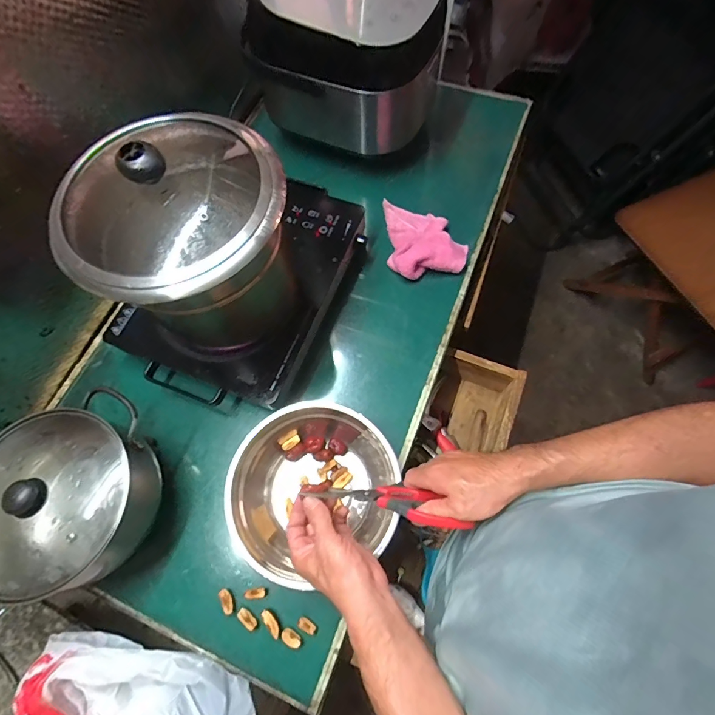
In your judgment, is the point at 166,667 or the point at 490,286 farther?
the point at 490,286

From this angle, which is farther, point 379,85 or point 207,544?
point 379,85

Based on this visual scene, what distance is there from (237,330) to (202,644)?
0.437m

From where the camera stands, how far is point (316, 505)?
0.436 m

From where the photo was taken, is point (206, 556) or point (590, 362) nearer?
point (206, 556)

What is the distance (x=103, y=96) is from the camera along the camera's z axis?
60.0 centimetres

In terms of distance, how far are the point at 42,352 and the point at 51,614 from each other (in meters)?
0.399

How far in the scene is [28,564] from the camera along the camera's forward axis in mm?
447

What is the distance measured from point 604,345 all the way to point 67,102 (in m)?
1.838

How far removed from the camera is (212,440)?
63.2cm

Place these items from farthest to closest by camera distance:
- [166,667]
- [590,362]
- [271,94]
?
[590,362] > [271,94] > [166,667]

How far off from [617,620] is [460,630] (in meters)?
0.155

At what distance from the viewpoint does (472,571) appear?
382 mm

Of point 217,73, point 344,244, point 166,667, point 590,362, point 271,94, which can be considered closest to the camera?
point 166,667

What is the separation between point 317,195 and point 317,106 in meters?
0.179

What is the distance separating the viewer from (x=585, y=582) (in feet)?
0.861

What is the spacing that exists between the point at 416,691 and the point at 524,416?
4.364 ft

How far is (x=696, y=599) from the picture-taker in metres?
0.196

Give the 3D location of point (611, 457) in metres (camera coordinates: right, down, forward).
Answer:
(0.246, 0.097, 0.376)

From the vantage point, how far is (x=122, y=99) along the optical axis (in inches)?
25.03

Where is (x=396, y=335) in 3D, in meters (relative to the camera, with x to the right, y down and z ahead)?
(0.069, -0.038, 0.684)

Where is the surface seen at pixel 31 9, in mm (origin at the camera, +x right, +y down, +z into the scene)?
(-397, -424, 474)

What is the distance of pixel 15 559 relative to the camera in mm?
456
